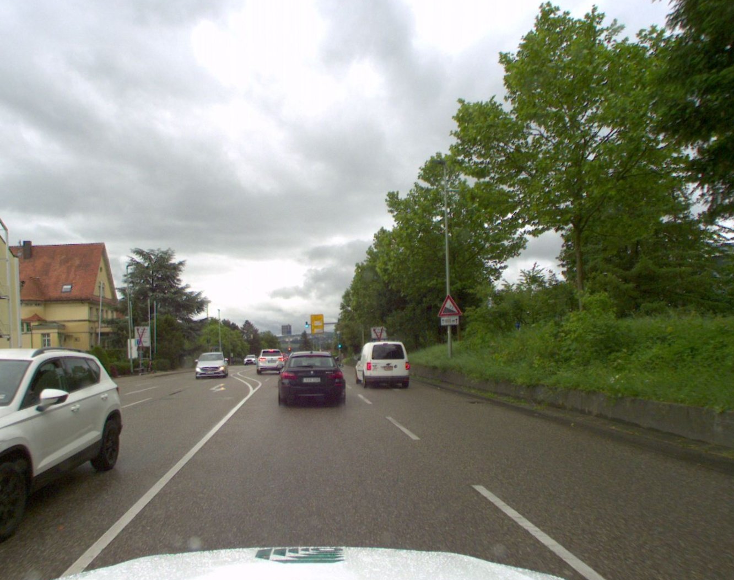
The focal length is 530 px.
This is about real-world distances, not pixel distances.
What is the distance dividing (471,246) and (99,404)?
2395 centimetres

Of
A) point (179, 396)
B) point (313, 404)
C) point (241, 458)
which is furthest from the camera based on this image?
point (179, 396)

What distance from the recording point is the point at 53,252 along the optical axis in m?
65.7

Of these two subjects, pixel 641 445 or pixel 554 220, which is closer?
pixel 641 445

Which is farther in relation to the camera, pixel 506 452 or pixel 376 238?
pixel 376 238

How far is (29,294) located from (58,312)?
12.4ft

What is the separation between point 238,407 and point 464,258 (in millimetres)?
18382

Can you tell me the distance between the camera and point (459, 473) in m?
6.38

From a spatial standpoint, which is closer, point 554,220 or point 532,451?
point 532,451

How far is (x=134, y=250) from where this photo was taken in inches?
2510

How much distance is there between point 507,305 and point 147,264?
2161 inches

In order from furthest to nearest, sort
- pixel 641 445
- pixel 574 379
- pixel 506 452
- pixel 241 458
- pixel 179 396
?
pixel 179 396 > pixel 574 379 > pixel 641 445 > pixel 506 452 > pixel 241 458

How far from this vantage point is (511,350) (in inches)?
661

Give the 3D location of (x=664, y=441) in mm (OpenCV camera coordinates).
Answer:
(4275, 2242, 8374)

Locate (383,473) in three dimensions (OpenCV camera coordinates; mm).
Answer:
(162, 2196, 6376)

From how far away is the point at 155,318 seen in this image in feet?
198

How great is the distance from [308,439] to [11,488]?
5.18 m

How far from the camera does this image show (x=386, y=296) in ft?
122

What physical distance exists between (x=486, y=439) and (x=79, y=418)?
624 cm

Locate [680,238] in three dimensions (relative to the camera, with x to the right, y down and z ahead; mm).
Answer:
(20718, -3171, 40142)

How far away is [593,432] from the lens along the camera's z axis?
998 cm

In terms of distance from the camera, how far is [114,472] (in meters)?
6.25

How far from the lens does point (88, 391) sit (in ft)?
19.4
